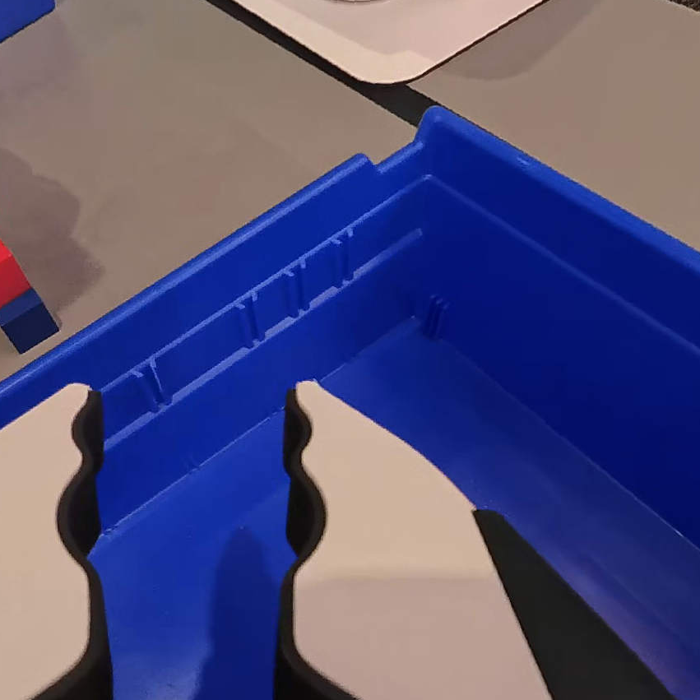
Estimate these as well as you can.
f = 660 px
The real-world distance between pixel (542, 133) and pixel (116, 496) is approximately 12.2 in.
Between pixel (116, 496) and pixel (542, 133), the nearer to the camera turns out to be pixel (116, 496).
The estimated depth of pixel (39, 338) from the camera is 13.0 in.
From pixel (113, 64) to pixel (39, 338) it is 9.7 in.
